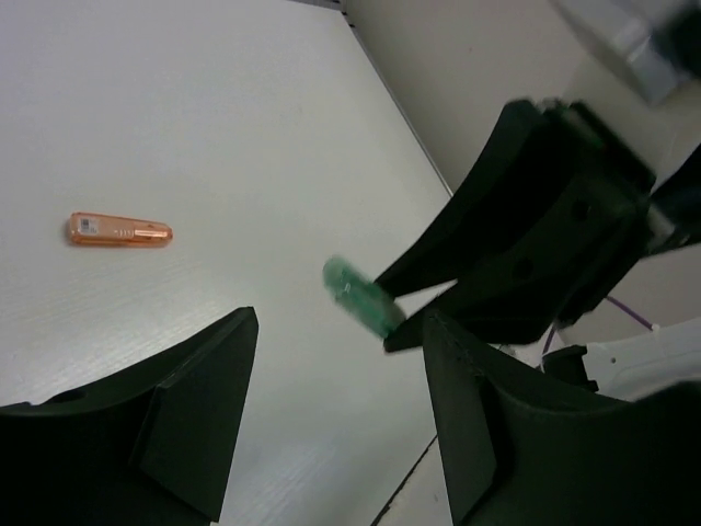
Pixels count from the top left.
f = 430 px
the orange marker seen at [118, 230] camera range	37 cm
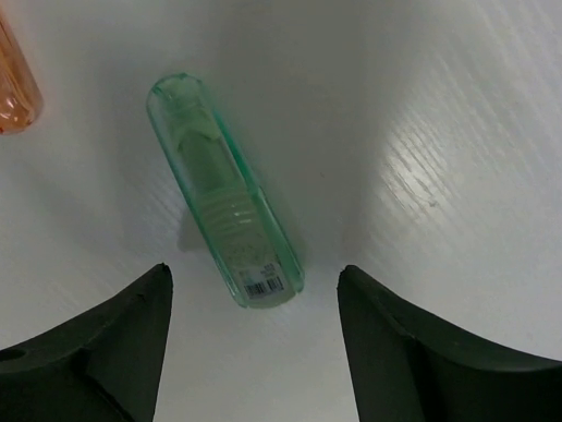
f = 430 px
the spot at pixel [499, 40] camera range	12 cm
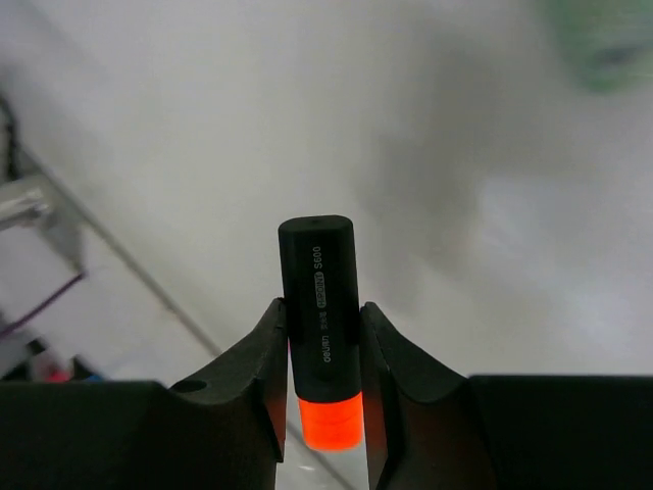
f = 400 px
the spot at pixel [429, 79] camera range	17 cm
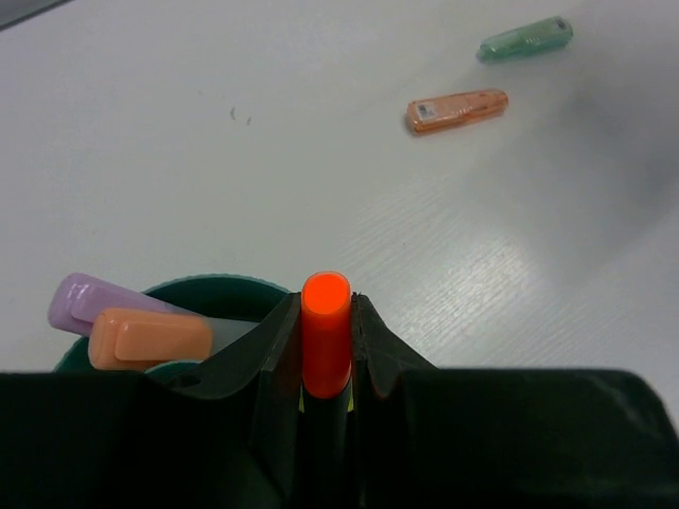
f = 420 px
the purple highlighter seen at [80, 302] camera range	16 cm
